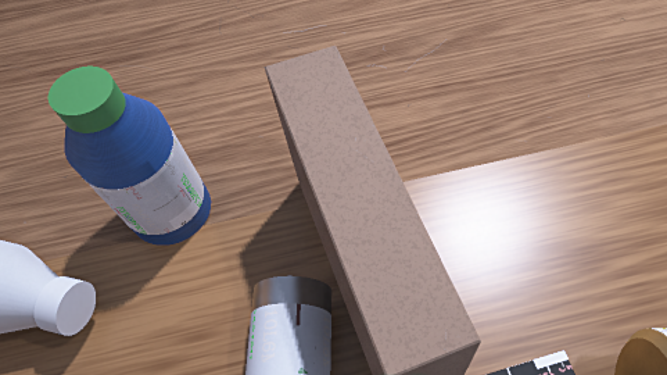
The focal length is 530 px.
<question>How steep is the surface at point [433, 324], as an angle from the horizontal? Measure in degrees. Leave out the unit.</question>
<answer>0</answer>
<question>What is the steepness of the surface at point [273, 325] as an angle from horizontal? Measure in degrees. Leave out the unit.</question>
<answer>13</answer>
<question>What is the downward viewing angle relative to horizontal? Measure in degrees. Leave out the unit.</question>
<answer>58</answer>
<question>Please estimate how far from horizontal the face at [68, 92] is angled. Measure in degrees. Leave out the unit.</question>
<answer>0</answer>
